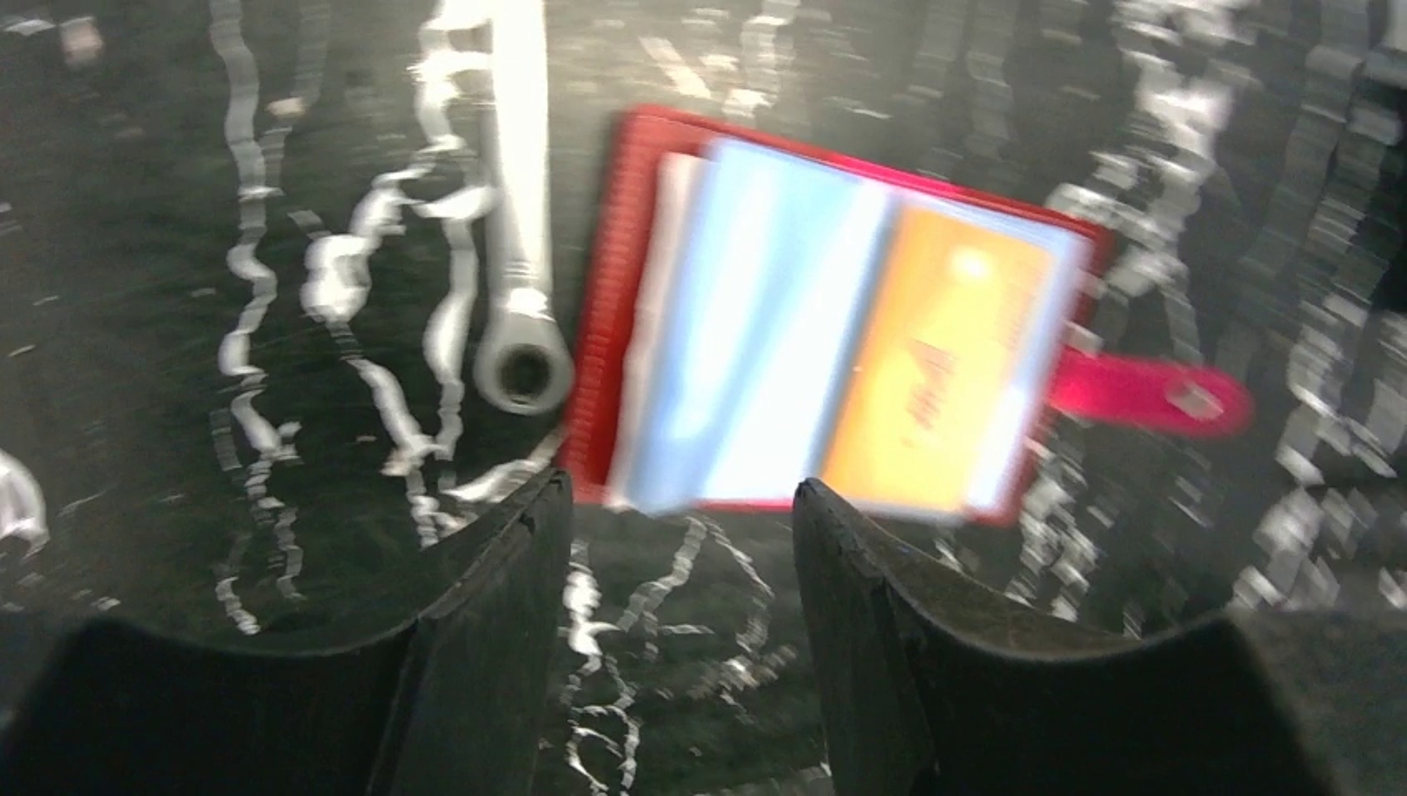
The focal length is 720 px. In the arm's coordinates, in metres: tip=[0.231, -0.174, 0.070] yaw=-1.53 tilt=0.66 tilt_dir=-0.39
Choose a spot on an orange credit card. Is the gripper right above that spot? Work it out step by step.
Orange credit card: pixel (964, 274)
Going straight down, the gripper lands at: (633, 432)
Offset right in the image ≈ 0.102 m
Offset up in the image ≈ 0.037 m
Image right, in the arm's axes = (cos(yaw), sin(yaw)) = (cos(-1.53), sin(-1.53)) = (0.041, -0.999)
Image up, in the arm's axes = (-sin(yaw), cos(yaw)) = (0.999, 0.041)
Move = offset right · image right + offset up · image up = 0.102 · (0.041, -0.999) + 0.037 · (0.999, 0.041) = (0.041, -0.100) m
Goal = tip + move = (0.231, -0.174) + (0.041, -0.100) = (0.272, -0.274) m
Distance to move = √(0.041² + (-0.100)²) = 0.108 m
Lined up (within 0.02 m)? 0.108 ≥ 0.02, so no
